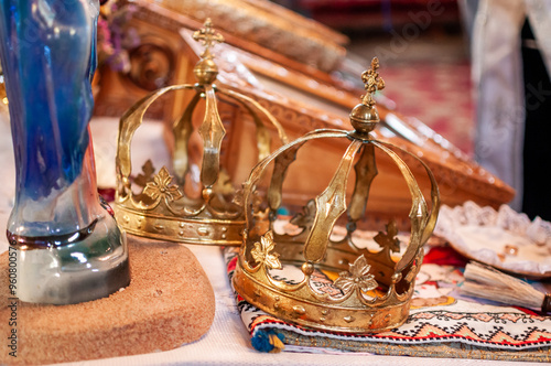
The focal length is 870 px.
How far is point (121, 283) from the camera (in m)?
0.81
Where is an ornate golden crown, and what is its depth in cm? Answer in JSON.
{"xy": [314, 246], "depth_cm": 81.0}
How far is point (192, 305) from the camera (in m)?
0.81
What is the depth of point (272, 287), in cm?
82.9
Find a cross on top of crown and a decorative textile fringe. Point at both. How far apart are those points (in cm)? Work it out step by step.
Cross on top of crown: at (371, 83), depth ≈ 84.2 cm
Decorative textile fringe: at (268, 341), depth ≈ 80.5 cm
Offset in the image plane ≈ 26.2 cm
Depth offset = 84.2 − 80.5 = 3.7 cm
Total distance = √(offset in the image plane² + depth offset²) = √(26.2² + 3.7²) = 26.5 cm
